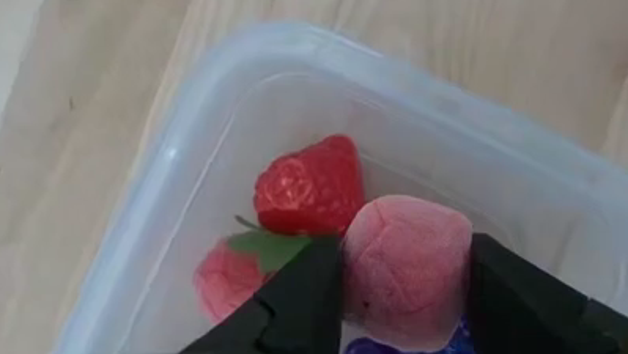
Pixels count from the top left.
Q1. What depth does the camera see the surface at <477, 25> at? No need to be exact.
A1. approximately 16 centimetres

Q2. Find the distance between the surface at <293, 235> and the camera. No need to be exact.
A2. approximately 14 centimetres

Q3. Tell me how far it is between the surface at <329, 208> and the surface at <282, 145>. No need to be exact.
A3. approximately 4 centimetres

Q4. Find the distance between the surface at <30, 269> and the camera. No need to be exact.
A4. approximately 18 centimetres

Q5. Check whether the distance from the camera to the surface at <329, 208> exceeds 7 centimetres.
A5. yes

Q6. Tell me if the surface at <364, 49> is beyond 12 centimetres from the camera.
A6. yes

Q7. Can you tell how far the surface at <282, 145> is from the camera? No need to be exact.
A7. approximately 17 centimetres

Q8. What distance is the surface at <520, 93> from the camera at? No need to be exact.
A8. approximately 15 centimetres

